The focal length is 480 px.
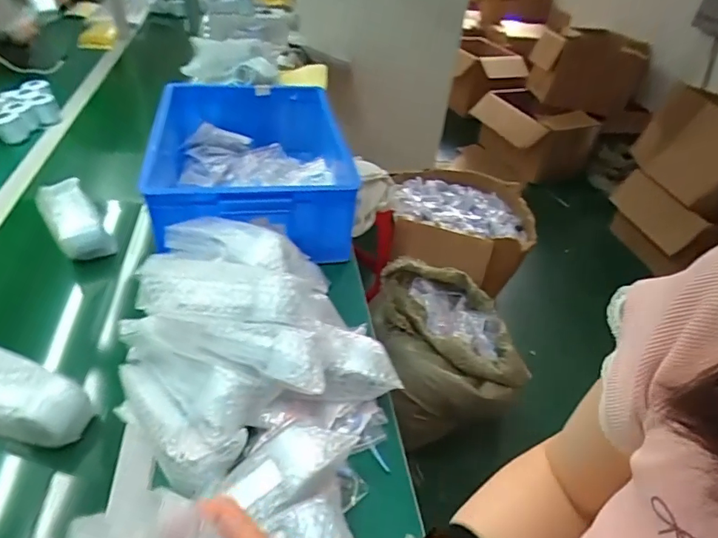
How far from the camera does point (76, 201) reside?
872 millimetres

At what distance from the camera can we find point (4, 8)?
205.4 cm

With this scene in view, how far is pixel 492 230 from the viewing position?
169.9 centimetres

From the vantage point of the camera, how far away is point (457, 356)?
1173mm

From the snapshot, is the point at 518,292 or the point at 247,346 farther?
the point at 518,292

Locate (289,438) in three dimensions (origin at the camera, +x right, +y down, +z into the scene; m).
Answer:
(-0.075, 0.182, 0.519)

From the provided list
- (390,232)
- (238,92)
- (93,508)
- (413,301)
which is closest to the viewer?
(93,508)

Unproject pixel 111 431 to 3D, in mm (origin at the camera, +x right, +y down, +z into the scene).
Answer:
(-321, 211, 626)

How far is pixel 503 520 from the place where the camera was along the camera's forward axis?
338 millimetres

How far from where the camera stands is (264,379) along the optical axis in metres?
0.549

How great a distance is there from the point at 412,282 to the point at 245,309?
0.812m

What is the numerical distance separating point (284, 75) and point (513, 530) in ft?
4.731

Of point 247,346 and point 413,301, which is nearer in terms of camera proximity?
point 247,346

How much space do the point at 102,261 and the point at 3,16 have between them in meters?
1.971

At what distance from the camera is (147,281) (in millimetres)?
568

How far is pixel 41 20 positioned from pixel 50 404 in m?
1.174

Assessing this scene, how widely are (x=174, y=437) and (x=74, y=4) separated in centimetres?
217.9

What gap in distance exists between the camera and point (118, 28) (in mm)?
1692

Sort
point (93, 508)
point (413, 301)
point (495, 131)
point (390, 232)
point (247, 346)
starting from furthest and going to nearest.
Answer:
point (495, 131) > point (390, 232) > point (413, 301) > point (93, 508) > point (247, 346)

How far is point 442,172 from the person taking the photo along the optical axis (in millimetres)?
1875

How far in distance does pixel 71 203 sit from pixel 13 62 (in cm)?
79.6

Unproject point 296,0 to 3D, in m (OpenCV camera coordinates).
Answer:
(-0.259, -1.121, 2.015)

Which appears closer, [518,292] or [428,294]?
[428,294]
